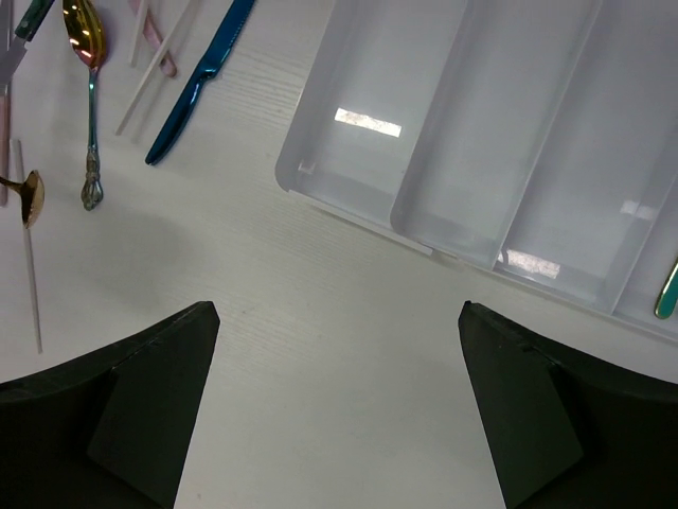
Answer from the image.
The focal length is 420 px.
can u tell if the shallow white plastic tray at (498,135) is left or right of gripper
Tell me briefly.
Confirmed: right.

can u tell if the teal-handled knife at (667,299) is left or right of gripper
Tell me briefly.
Confirmed: right.

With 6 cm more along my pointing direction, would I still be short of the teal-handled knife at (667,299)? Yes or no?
yes

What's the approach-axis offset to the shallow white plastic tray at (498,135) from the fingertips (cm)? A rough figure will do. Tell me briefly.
Roughly 19 cm.

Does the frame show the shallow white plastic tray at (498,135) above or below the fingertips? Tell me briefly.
The shallow white plastic tray at (498,135) appears above the fingertips in the frame.

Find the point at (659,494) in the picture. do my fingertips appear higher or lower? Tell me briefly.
In the picture, the fingertips appear higher than the point at (659,494).

